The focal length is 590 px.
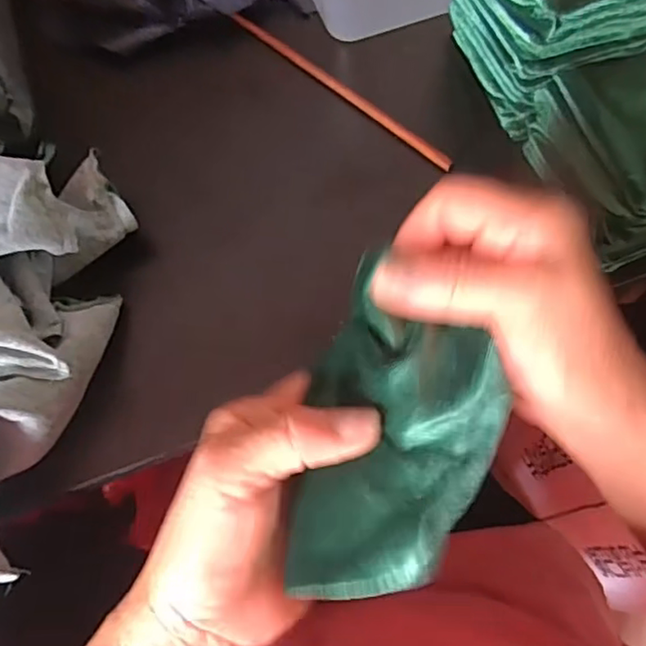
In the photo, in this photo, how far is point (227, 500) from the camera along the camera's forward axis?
0.227m

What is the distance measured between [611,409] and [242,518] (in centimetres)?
14.8

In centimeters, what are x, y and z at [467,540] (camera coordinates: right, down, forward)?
(11.3, 16.9, 45.4)

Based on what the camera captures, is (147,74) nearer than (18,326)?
No

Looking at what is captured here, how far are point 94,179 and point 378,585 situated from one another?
27.3cm

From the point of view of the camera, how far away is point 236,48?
42.6 centimetres

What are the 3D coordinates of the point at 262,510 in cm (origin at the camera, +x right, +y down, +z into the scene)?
(-2.2, 7.2, 23.2)

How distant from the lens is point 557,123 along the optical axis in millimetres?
324

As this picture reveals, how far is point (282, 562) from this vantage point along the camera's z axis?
0.245m

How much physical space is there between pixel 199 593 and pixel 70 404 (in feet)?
0.468

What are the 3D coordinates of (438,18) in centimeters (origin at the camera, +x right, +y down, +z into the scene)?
(8.5, -22.0, 42.3)

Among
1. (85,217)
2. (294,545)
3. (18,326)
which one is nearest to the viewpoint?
(294,545)

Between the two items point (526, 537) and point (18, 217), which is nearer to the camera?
point (18, 217)

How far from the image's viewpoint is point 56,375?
31.1cm

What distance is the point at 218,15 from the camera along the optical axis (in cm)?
43.0

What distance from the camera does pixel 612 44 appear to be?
34.0 cm

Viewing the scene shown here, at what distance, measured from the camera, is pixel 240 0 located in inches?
16.57

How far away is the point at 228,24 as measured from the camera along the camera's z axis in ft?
1.411

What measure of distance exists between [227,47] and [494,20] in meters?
0.189

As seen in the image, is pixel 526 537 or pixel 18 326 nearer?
pixel 18 326

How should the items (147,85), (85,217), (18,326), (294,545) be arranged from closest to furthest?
(294,545) < (18,326) < (85,217) < (147,85)

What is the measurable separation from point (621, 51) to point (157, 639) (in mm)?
388

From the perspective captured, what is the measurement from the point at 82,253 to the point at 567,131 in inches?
11.20
